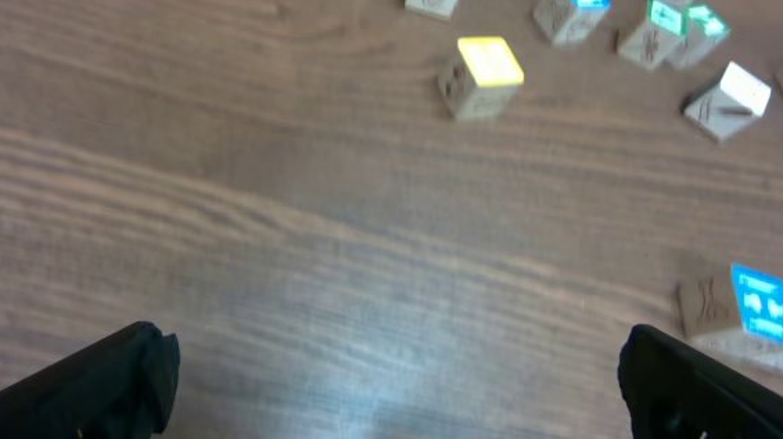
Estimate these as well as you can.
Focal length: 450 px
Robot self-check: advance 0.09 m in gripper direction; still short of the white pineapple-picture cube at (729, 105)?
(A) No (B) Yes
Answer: B
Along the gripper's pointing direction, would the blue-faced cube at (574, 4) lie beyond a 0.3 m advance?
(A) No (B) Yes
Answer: A
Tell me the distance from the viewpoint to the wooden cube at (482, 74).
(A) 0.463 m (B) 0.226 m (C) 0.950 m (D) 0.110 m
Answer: B
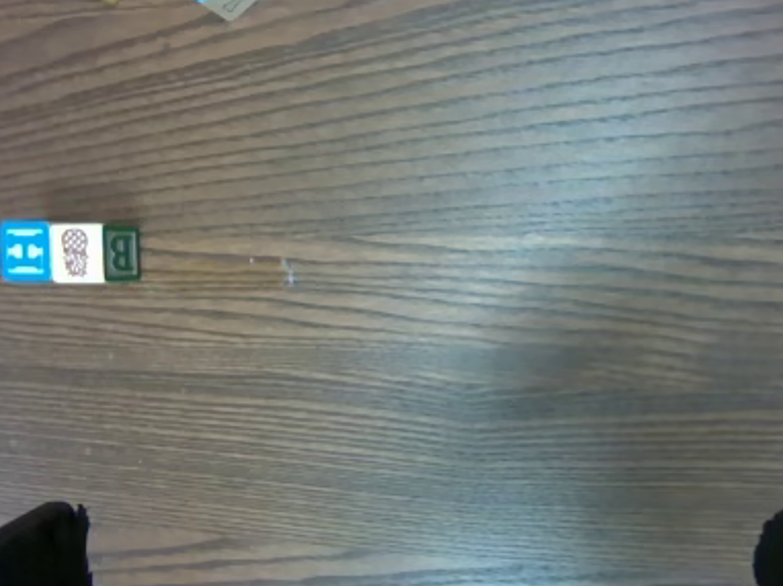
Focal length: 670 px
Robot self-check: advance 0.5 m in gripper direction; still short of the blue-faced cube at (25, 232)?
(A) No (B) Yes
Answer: A
